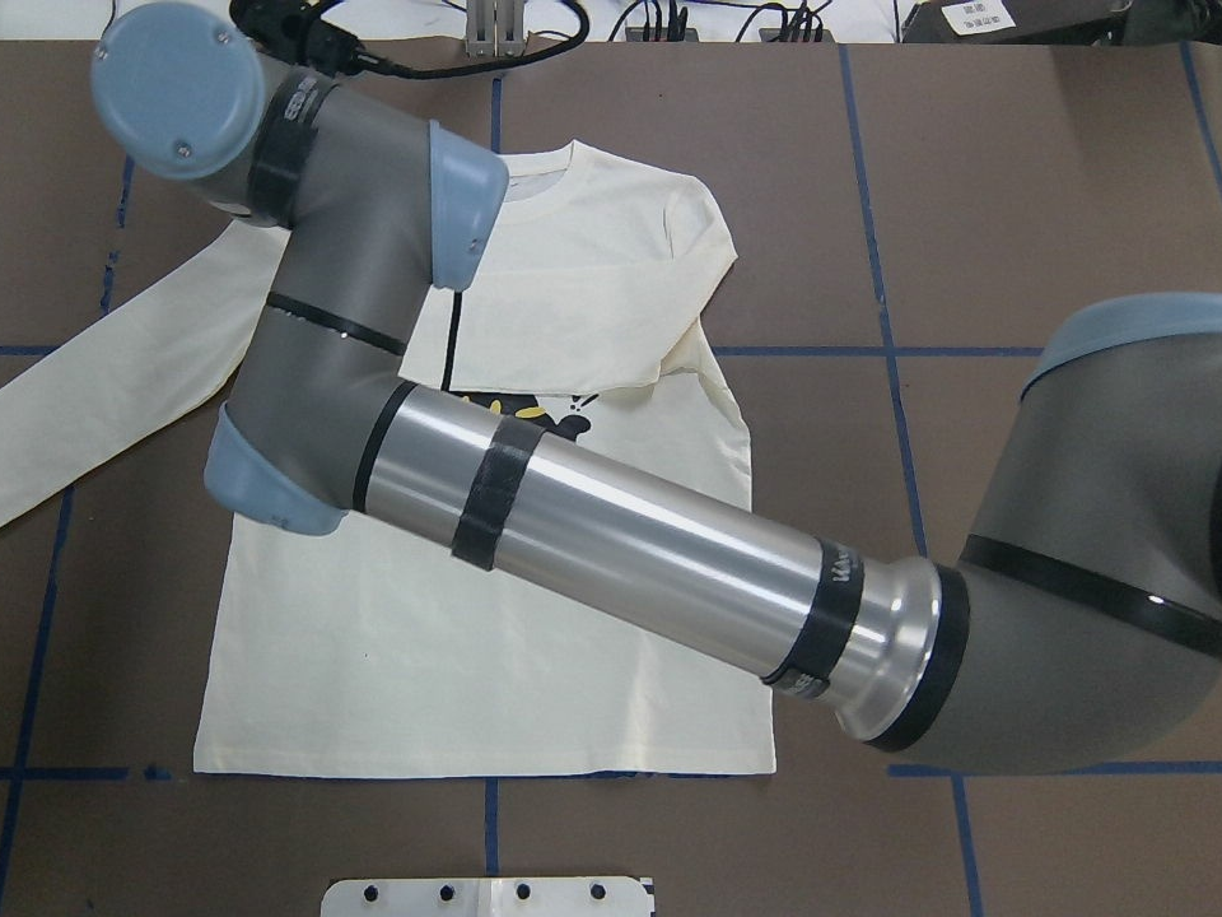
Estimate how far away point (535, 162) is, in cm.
99.5
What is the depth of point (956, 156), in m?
0.98
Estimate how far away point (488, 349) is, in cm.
89.6
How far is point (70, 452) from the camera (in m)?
0.85
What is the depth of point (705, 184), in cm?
96.2
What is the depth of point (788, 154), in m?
0.99
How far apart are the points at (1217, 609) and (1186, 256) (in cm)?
75.9
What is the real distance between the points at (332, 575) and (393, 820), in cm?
21.8
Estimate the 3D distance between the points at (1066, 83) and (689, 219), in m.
0.49
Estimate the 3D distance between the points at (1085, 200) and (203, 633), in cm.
102.1
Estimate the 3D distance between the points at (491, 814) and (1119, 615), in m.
0.51
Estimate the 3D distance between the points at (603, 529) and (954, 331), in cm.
65.4
